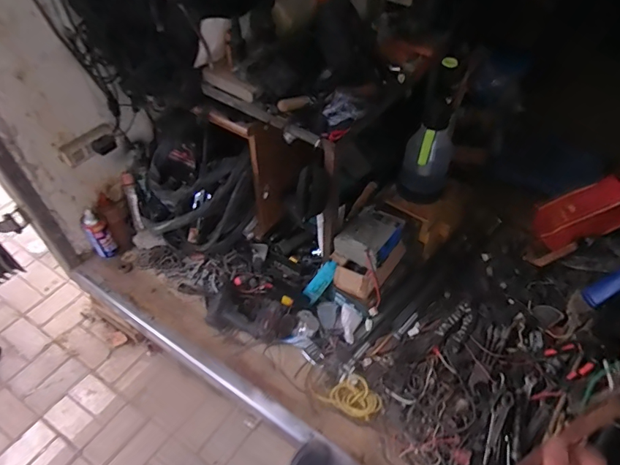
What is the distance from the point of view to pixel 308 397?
1.094 m

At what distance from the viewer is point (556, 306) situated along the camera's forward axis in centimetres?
121.3

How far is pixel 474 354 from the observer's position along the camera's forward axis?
3.663 ft

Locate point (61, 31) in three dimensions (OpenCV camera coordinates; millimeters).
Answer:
(-568, -451, 1072)

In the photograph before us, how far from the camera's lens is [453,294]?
1283mm

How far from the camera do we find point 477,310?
1.219m

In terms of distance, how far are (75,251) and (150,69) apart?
0.652 metres

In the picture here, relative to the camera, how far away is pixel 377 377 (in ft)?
3.631

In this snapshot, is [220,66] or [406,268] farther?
[406,268]

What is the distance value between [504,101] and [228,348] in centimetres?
119.0

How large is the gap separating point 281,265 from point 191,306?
298mm

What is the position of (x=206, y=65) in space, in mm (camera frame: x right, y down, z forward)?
(-243, -388, 1091)

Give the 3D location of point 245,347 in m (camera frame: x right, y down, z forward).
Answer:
(-0.179, 0.325, 1.187)

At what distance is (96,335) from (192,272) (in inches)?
19.91

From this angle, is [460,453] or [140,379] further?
[140,379]

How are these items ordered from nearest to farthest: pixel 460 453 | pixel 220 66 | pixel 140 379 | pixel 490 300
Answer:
pixel 460 453
pixel 220 66
pixel 490 300
pixel 140 379

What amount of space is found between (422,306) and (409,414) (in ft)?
1.053

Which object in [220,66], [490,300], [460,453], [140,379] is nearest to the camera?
[460,453]

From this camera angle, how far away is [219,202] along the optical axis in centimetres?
122.5

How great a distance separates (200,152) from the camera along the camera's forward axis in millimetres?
1328

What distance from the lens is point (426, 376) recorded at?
3.610 ft

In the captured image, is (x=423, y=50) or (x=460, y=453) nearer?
(x=460, y=453)

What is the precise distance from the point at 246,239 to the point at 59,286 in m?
0.829
